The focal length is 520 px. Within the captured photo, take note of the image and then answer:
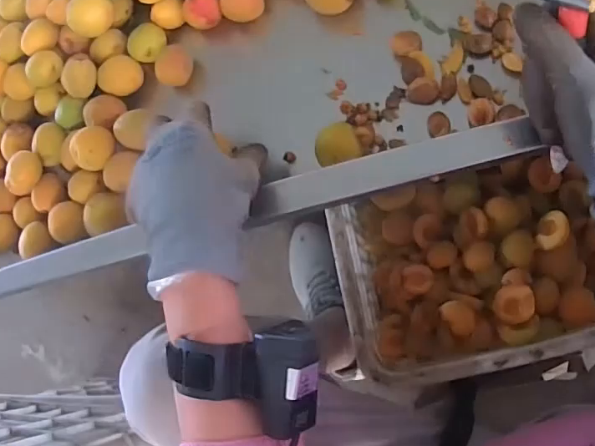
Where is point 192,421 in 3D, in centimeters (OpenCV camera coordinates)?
(-6.7, 12.6, 30.6)

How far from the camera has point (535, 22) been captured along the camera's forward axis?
0.843 feet

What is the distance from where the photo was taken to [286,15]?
18.66 inches

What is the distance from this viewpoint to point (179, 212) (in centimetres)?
31.4

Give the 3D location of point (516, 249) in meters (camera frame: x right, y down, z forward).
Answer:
(0.233, 0.027, 0.512)

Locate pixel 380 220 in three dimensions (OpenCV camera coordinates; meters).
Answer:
(0.098, -0.004, 0.603)

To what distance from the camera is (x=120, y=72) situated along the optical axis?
1.533 ft

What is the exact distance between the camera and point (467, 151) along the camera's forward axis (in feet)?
1.139

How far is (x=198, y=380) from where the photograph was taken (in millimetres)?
297

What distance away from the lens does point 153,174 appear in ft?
1.099

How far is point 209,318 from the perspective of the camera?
0.301 metres

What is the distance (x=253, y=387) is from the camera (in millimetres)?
294
